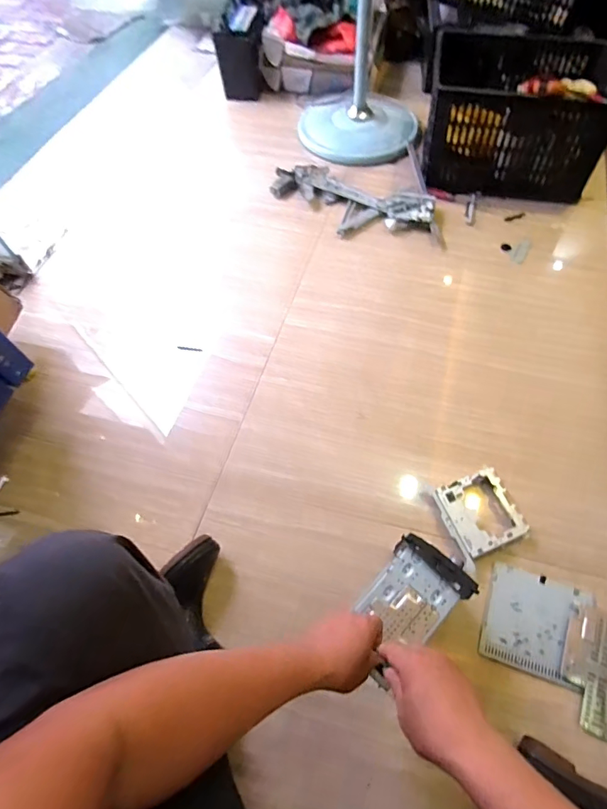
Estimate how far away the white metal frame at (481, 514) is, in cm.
85.0
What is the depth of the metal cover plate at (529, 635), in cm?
77.5
